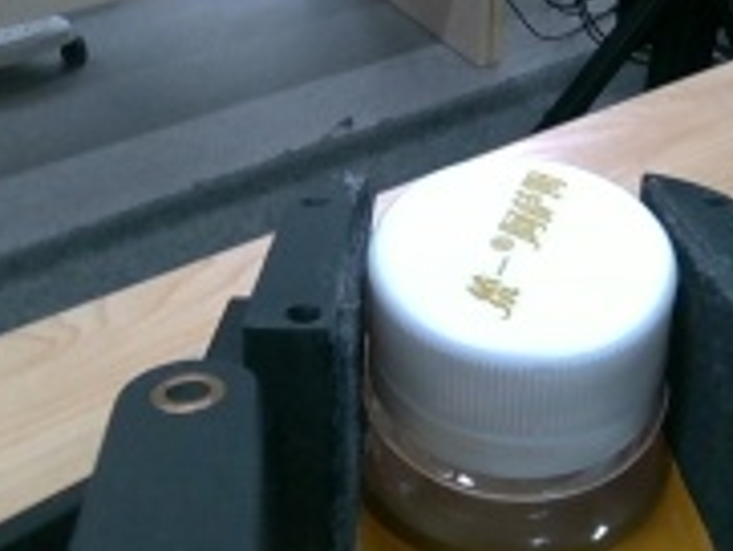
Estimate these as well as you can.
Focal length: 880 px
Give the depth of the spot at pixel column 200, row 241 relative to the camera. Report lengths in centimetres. 141.9 cm from the camera.
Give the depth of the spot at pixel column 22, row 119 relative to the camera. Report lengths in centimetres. 170.1 cm from the camera.
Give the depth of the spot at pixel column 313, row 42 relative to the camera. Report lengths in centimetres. 186.7 cm from the camera.
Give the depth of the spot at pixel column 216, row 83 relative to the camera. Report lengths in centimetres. 176.5 cm from the camera.
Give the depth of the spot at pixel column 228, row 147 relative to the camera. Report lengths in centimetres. 159.7 cm from the camera.
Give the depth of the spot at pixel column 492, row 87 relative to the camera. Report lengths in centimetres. 170.3 cm from the camera.
